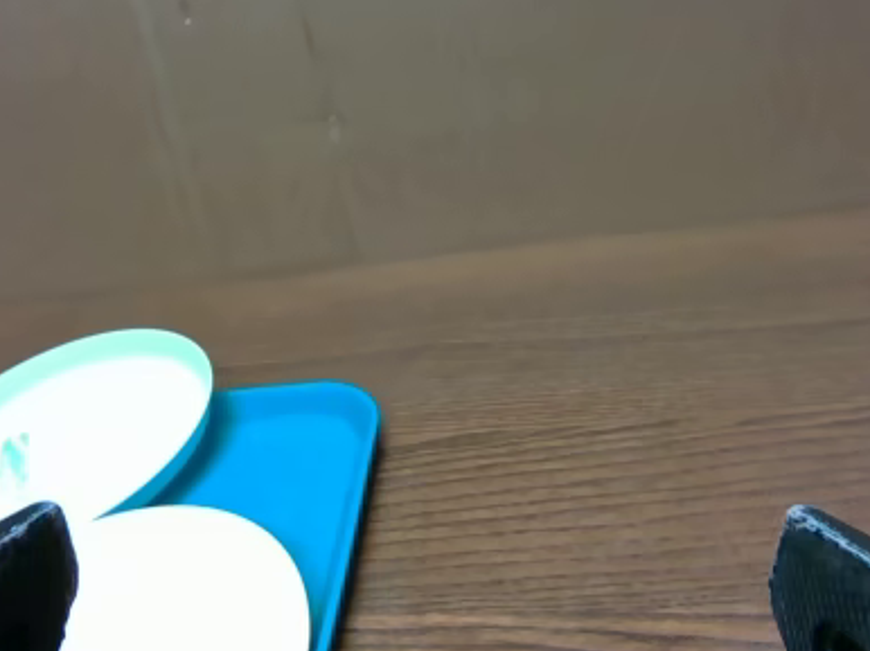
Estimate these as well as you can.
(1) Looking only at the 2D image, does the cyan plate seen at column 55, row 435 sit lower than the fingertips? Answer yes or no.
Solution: no
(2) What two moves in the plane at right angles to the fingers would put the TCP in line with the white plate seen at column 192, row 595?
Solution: 10.4 cm to the left, 19.9 cm down
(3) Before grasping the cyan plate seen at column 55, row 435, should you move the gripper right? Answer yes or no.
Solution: no
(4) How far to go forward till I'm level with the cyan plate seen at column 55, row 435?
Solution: 30.4 cm
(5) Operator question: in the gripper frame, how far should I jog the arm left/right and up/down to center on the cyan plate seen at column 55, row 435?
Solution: 23.3 cm to the left, 21.2 cm down
